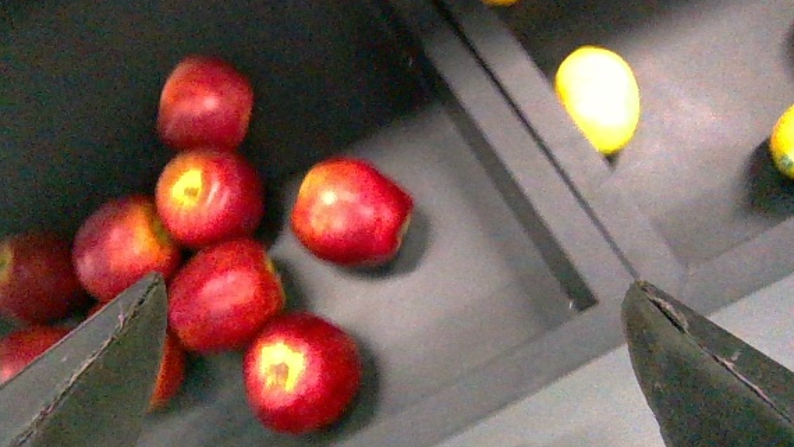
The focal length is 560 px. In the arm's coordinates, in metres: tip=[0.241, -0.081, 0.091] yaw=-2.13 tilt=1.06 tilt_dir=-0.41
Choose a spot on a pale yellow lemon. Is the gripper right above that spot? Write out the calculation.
Pale yellow lemon: pixel (598, 96)
Spot straight below the gripper: (471, 422)
Offset right in the picture ≈ 0.104 m
Offset up in the picture ≈ 0.201 m
Picture right, in the arm's axes = (cos(yaw), sin(yaw)) = (cos(-2.13), sin(-2.13)) = (-0.531, -0.848)
Picture up, in the arm's axes = (-sin(yaw), cos(yaw)) = (0.848, -0.531)
Move = offset right · picture right + offset up · picture up = 0.104 · (-0.531, -0.848) + 0.201 · (0.848, -0.531) = (0.115, -0.195) m
Goal = tip + move = (0.241, -0.081) + (0.115, -0.195) = (0.356, -0.276) m
Length of the move = √(0.115² + (-0.195)²) = 0.226 m
Lined up (within 0.02 m)? 0.226 ≥ 0.02, so no
